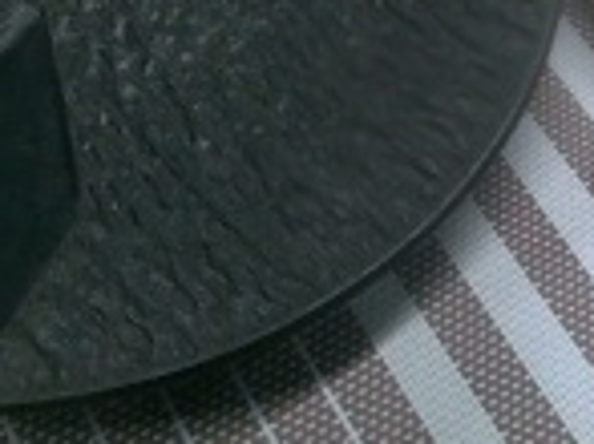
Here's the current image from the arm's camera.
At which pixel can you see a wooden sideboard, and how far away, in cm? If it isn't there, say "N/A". N/A
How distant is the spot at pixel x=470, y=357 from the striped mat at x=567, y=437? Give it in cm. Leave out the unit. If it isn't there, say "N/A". 2.4
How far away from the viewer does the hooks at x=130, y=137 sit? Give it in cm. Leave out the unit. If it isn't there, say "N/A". N/A
